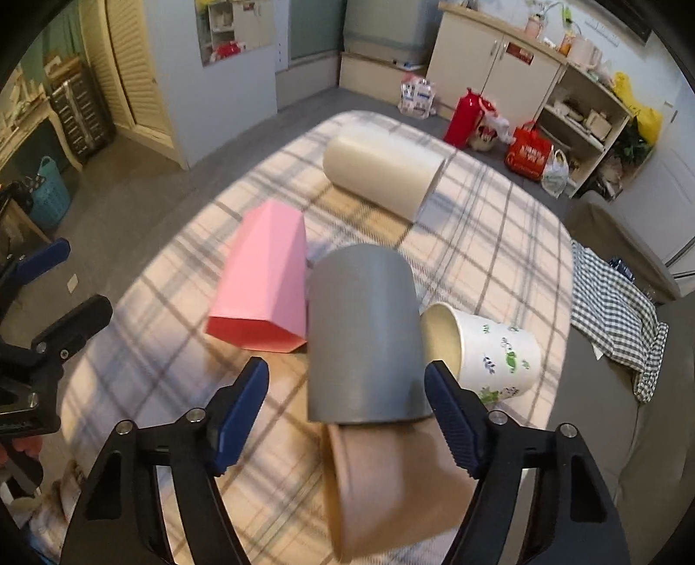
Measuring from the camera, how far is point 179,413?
156 millimetres

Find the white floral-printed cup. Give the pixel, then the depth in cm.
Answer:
[491,352], 13.3 cm

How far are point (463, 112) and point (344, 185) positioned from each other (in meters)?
1.250

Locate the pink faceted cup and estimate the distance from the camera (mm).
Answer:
(265, 283), 145 mm

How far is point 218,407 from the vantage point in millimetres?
74

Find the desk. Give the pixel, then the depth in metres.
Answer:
(183,391), 0.164 metres

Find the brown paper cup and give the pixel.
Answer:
(391, 487)

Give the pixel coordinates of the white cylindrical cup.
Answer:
(385, 174)

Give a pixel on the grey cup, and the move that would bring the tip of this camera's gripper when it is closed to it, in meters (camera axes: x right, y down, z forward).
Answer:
(363, 335), offset (0.006, -0.015, 0.003)

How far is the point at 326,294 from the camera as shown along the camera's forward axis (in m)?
0.150

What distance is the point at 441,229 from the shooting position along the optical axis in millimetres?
253

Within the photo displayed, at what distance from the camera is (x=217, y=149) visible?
1.044m

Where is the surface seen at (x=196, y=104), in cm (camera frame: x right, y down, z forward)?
(-63.0, -77.9, 77.4)

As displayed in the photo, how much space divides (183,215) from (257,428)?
0.975 meters

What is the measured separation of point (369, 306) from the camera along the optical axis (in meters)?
0.138

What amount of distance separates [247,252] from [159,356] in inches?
4.68

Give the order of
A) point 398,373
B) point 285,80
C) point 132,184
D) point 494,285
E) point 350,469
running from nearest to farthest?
point 350,469, point 398,373, point 494,285, point 132,184, point 285,80

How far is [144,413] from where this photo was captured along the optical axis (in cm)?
15.0

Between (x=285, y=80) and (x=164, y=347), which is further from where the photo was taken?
(x=285, y=80)

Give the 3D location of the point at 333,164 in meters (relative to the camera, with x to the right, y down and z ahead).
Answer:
(-0.014, -0.117, 0.228)

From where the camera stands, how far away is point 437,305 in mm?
166

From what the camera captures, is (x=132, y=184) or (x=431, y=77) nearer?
(x=132, y=184)

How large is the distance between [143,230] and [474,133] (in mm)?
1641
